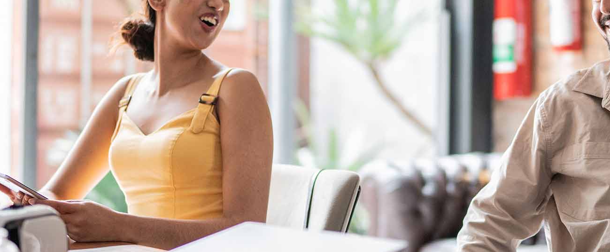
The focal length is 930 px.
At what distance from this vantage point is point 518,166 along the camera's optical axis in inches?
82.0

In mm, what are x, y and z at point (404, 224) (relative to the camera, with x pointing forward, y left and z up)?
(4278, -462, -454)

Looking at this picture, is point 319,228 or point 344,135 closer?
point 319,228

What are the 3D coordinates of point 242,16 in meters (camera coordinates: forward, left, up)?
(5.32, 0.36, 0.62)

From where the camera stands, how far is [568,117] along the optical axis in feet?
6.84

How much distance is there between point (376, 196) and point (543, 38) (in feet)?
4.58

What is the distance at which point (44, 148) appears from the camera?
4137mm

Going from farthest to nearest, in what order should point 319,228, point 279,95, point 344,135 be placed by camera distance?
1. point 344,135
2. point 279,95
3. point 319,228

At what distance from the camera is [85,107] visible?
4.53 m

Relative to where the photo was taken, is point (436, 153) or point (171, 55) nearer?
point (171, 55)

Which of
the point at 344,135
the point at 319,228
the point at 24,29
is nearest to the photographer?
the point at 319,228

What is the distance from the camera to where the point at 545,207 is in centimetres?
210

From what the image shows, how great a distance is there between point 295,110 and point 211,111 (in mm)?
3207

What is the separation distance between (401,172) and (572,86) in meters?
2.22

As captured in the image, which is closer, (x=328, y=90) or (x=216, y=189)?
(x=216, y=189)

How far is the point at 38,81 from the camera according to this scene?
3.90m

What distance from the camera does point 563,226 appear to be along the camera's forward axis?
2059 millimetres

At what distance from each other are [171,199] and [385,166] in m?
2.40

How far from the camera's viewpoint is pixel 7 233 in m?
1.09

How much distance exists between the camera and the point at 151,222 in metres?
1.69

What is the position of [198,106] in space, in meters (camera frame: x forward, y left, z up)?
(2.05, 0.23, 0.04)

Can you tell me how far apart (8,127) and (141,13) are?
194cm

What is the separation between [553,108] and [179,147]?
85 cm
